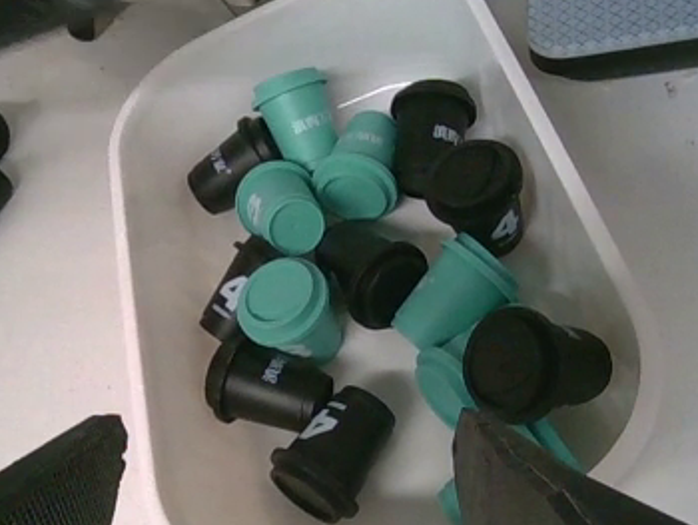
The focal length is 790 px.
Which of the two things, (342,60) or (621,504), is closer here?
(621,504)

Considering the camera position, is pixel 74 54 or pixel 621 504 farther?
pixel 74 54

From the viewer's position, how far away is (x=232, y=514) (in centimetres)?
27.5

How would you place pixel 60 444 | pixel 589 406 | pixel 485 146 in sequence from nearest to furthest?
pixel 60 444
pixel 589 406
pixel 485 146

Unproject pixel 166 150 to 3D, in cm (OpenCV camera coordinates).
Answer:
(-8.4, -5.1, 36.0)

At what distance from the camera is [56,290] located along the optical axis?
0.389 m

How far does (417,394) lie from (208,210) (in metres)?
0.137

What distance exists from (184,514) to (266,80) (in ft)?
0.650

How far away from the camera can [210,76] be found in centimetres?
35.8

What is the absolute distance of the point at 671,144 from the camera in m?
0.325

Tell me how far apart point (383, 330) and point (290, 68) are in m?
0.132

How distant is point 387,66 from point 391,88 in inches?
0.41

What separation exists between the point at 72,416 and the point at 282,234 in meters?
0.131

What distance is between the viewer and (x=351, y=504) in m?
0.264

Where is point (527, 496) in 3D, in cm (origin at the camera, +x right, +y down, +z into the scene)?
(2.4, 3.2, 10.5)

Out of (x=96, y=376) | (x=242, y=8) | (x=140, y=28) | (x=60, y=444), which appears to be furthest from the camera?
(x=140, y=28)

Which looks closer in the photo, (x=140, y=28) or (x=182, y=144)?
(x=182, y=144)

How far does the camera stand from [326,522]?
10.77 inches

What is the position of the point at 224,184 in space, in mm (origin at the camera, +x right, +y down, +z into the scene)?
(-57, -35, 357)

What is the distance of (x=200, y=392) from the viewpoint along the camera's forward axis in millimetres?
304

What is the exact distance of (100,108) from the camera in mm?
452

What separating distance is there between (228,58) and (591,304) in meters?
0.193

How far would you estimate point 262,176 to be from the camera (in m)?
0.335
